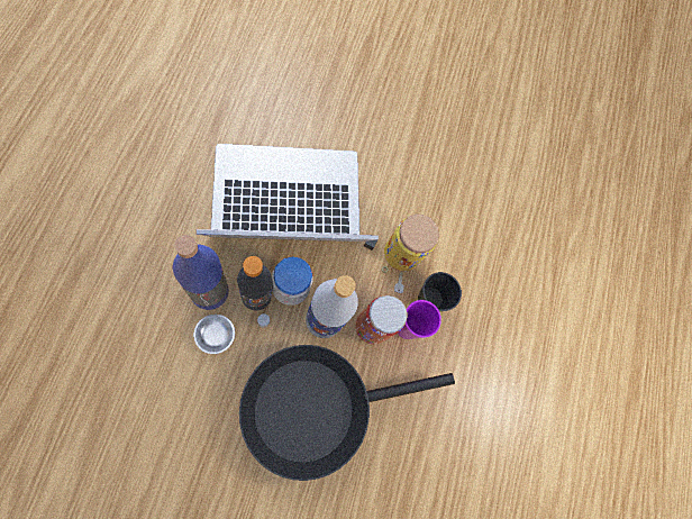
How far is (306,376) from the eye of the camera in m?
0.984

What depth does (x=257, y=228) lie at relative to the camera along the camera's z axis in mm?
1045

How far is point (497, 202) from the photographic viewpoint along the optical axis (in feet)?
3.800

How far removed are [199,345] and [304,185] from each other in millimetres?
395

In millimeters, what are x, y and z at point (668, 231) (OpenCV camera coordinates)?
(768, -65, 1203)

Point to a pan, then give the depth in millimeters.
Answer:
[311, 410], 968 millimeters

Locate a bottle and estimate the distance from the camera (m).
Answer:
(200, 273), 0.796 m

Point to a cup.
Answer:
(442, 291)

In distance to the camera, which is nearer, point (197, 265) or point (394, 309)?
point (197, 265)

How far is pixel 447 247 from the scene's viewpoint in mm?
1109

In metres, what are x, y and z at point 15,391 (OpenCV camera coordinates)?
(-0.595, 0.238, 0.908)

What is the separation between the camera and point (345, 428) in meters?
0.968

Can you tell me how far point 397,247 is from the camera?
98.6 cm

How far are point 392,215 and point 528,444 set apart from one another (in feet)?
1.794

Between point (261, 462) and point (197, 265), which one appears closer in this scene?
point (197, 265)

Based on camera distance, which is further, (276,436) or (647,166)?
(647,166)

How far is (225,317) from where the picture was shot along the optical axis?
981 mm

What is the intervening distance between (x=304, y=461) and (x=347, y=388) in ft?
0.509

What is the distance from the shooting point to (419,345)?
1039 millimetres

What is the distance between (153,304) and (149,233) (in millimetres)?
149
